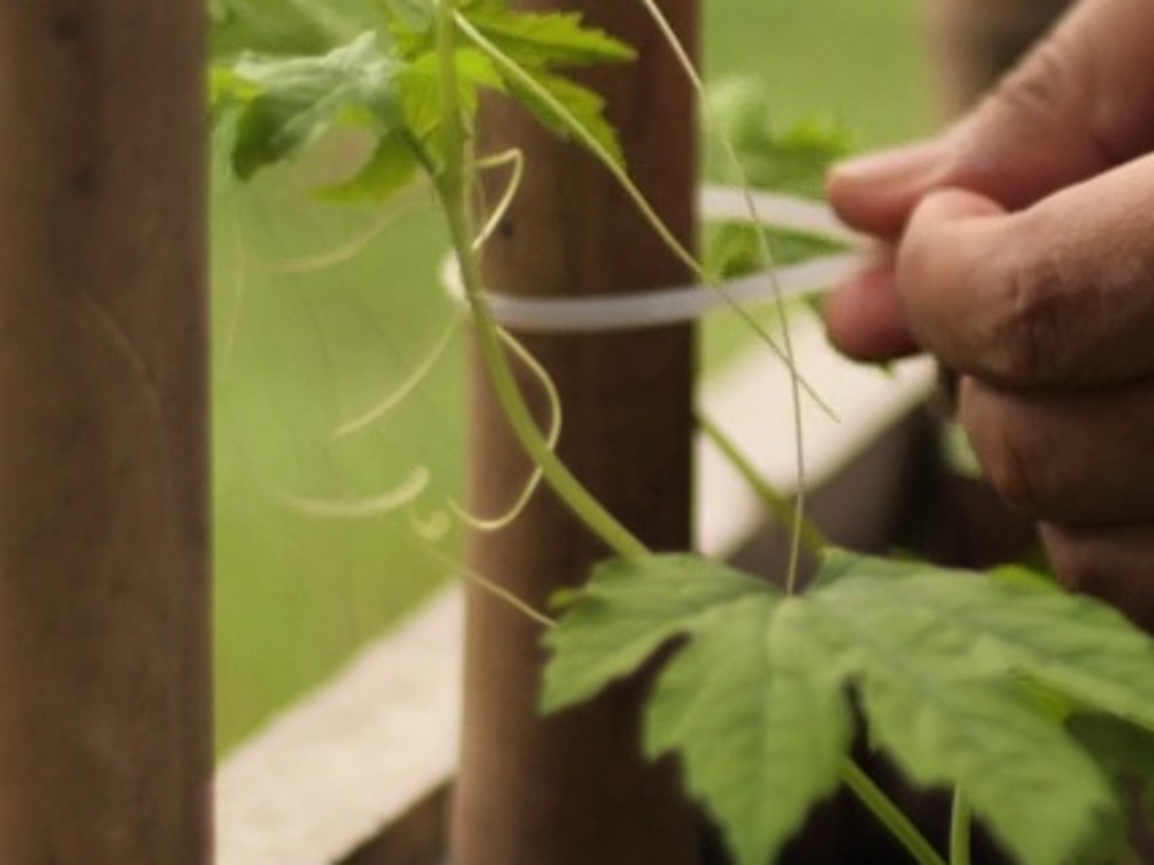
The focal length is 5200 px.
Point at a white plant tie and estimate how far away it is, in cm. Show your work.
Location: (694, 292)
Opposite edges: (446, 292), (858, 238)
Apparent size = √((858 - 446)² + (292 - 238)²) = 416 px
True size ≈ 7.2 cm
Depth = focal length · true size / apparent size = 5200 · 7.2 / 416 = 90.0 cm
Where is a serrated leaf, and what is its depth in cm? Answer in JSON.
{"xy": [907, 691], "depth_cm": 71.6}
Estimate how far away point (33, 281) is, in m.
0.786
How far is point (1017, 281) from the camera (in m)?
0.863
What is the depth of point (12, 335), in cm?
78.8
